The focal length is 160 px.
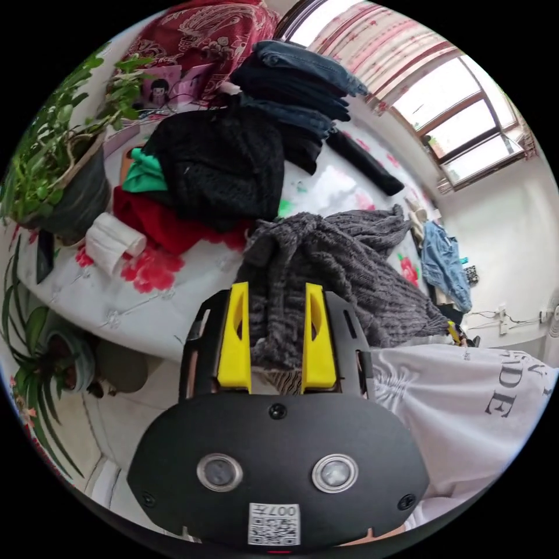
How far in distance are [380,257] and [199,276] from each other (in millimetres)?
458

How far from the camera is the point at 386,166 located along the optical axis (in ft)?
2.767

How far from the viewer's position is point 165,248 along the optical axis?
244 millimetres

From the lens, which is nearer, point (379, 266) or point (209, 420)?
point (209, 420)

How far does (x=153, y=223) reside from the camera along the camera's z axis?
214 mm

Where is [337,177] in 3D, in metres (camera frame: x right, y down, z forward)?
(0.206, -0.385, 0.500)

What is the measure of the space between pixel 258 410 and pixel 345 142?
0.872 m

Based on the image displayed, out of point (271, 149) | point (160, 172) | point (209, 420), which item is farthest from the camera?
point (271, 149)

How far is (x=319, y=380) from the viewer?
0.203 feet

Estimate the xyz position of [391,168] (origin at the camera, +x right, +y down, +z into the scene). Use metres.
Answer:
(0.848, -0.881, 0.889)

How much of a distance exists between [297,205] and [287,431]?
421mm

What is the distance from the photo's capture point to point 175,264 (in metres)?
0.245

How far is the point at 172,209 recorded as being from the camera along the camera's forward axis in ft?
0.768

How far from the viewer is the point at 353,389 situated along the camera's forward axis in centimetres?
5.7

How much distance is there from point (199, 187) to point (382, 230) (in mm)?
548

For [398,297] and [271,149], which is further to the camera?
[398,297]

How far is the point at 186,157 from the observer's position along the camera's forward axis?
6.85 inches

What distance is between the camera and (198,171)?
18.6 cm

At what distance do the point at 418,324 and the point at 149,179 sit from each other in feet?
2.764

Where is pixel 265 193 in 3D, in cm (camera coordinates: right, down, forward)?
(-2.7, -16.6, 27.2)

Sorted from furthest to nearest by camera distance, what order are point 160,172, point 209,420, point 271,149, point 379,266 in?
point 379,266 → point 271,149 → point 160,172 → point 209,420

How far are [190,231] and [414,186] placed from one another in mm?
1878
